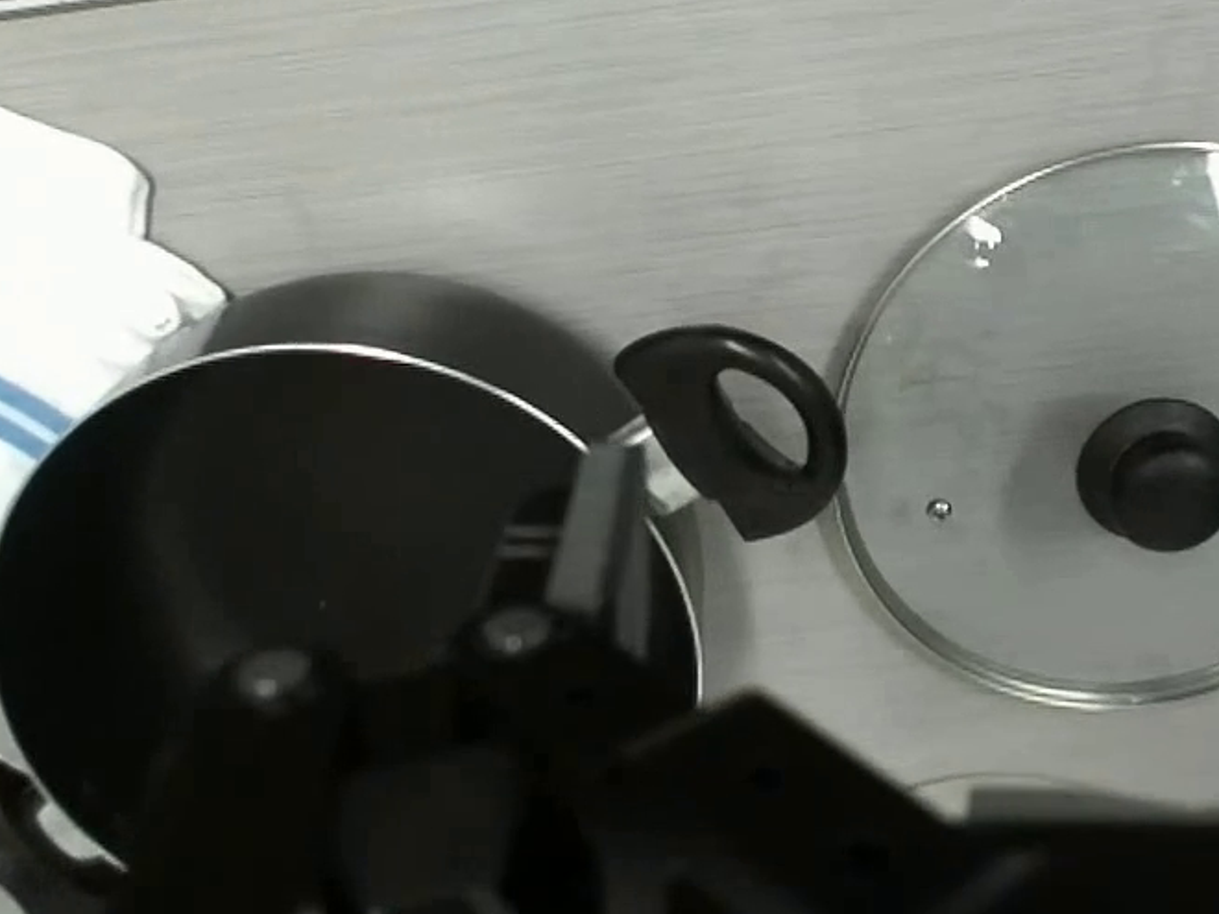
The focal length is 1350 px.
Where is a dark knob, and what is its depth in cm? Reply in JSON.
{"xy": [1153, 462], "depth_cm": 51.4}
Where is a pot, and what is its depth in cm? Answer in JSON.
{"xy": [266, 508], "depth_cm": 56.1}
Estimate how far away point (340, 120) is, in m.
0.51
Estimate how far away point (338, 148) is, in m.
0.51
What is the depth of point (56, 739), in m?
0.49
